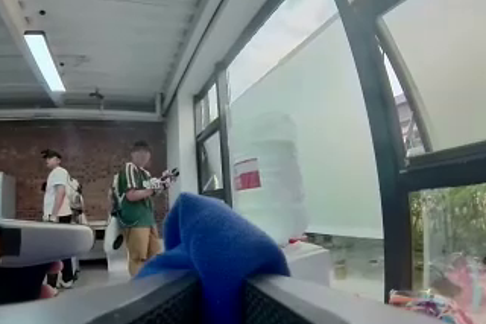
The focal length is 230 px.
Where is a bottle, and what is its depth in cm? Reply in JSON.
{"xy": [268, 184], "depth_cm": 73.0}
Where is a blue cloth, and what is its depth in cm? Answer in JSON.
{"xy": [210, 241], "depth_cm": 9.6}
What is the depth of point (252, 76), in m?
2.08
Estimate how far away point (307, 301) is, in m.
0.07
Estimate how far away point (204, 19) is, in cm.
198.5
